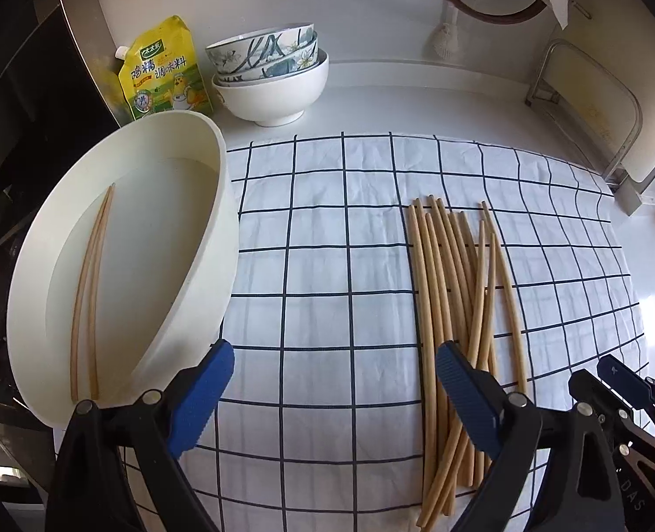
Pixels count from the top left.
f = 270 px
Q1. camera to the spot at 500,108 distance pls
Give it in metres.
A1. 0.313

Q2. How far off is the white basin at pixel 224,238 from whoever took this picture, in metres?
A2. 0.147

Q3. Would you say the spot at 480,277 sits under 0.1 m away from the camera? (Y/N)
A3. N

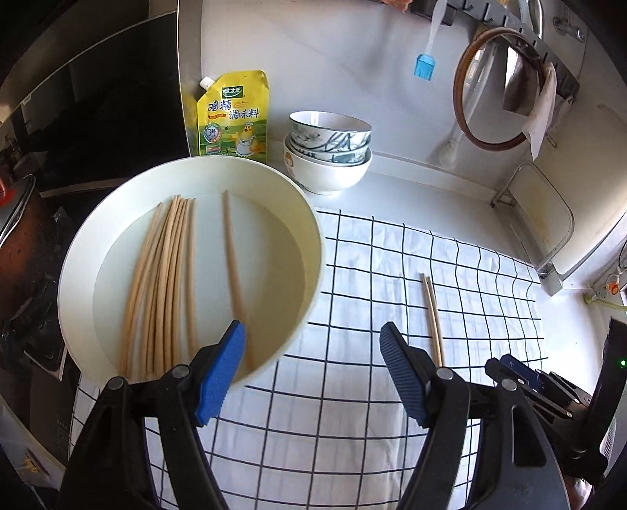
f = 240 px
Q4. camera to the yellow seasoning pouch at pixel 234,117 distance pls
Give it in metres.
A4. 0.339

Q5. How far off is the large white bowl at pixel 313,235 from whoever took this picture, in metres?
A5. 0.231

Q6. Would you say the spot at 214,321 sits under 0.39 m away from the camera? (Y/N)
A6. Y

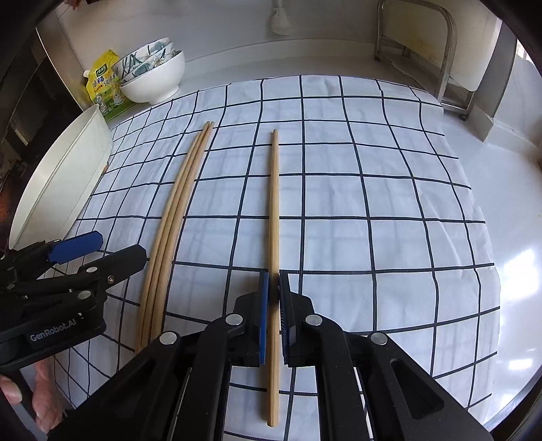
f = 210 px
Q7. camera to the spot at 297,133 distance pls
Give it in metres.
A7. 0.187

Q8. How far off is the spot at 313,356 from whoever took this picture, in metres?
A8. 0.065

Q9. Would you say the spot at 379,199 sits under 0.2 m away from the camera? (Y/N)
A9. Y

